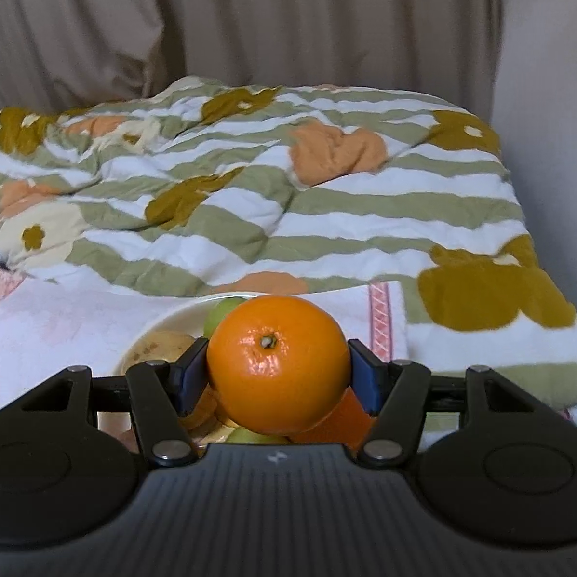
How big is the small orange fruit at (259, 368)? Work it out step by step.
Actual size ≈ 4.9 cm
Opposite edges: (210, 380), (348, 348)
Apparent size = √((348 − 210)² + (380 − 348)²) = 142 px
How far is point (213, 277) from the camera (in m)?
0.573
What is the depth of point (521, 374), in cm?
32.8
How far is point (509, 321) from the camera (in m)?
0.356
